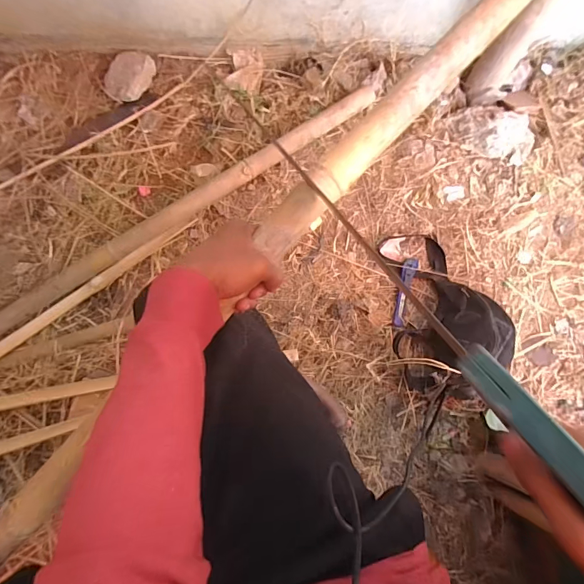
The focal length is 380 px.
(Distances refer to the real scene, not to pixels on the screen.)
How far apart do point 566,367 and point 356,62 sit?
76.3cm

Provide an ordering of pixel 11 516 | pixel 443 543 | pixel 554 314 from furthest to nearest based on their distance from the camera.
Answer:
1. pixel 554 314
2. pixel 443 543
3. pixel 11 516

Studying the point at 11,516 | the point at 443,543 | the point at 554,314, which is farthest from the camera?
the point at 554,314

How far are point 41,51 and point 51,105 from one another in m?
0.120

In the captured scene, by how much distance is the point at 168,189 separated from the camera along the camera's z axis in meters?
0.777

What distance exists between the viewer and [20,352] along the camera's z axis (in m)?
0.708

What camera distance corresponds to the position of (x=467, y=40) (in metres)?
0.358

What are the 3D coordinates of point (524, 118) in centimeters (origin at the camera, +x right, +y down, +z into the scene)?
(48.8, -36.5, 79.0)

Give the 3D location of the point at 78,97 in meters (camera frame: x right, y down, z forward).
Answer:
(-0.462, -0.420, 0.813)

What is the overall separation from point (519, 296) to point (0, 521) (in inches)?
34.14

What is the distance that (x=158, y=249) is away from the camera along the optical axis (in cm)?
74.9

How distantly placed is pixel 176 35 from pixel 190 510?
2.929 ft

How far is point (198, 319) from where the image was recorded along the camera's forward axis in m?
0.298

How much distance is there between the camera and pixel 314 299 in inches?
30.23

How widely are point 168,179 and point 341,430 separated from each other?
1.988 ft

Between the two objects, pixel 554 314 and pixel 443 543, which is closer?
pixel 443 543

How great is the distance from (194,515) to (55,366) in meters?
0.590

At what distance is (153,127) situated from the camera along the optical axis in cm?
80.5

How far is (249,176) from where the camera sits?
0.740 metres

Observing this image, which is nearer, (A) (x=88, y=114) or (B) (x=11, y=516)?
(B) (x=11, y=516)

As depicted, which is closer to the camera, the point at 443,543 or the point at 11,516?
the point at 11,516

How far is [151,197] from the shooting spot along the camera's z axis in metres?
0.771

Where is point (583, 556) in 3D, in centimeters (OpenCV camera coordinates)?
(14.9, 13.5, 19.2)
